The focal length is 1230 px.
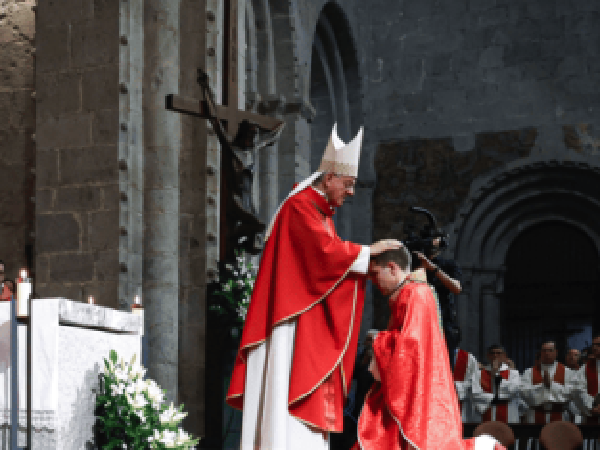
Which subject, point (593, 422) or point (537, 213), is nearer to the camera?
point (593, 422)

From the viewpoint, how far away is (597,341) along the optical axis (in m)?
12.2

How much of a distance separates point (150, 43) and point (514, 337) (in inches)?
397

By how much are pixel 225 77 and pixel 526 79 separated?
9.57 m

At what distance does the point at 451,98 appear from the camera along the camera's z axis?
18.1 metres

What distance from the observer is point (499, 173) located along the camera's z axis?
58.2 ft

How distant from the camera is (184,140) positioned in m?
10.5

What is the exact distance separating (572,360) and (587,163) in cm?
553

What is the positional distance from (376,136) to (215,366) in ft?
29.2

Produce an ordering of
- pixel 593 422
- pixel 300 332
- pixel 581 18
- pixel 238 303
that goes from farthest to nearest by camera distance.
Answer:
pixel 581 18, pixel 593 422, pixel 238 303, pixel 300 332

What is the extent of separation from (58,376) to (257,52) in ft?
29.5

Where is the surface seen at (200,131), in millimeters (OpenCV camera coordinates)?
(-857, -809, 10524)

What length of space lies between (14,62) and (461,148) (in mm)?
8865

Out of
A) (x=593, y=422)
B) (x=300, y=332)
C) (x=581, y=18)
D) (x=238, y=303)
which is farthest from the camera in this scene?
(x=581, y=18)

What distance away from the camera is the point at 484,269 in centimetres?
1796

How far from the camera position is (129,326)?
23.8 ft

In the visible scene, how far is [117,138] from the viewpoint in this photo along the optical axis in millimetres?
9739

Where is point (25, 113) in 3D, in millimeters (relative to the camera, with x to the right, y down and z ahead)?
(-2375, -968, 10481)

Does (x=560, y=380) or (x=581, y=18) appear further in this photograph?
(x=581, y=18)

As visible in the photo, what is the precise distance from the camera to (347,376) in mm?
6334

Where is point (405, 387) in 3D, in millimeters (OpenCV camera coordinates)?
(511, 796, 6063)

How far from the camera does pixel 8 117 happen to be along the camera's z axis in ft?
34.6
